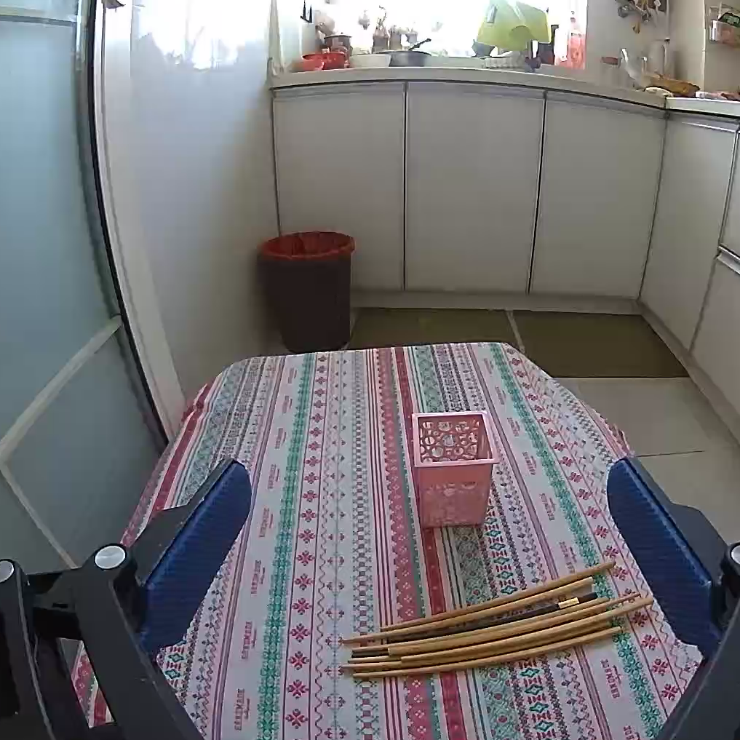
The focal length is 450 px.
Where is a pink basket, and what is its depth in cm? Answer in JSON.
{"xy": [453, 444], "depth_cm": 47.0}
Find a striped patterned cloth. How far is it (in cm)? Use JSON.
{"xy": [332, 556], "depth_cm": 40.7}
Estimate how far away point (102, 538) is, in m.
0.397
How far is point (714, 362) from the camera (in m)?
0.989
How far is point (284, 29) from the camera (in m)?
1.077
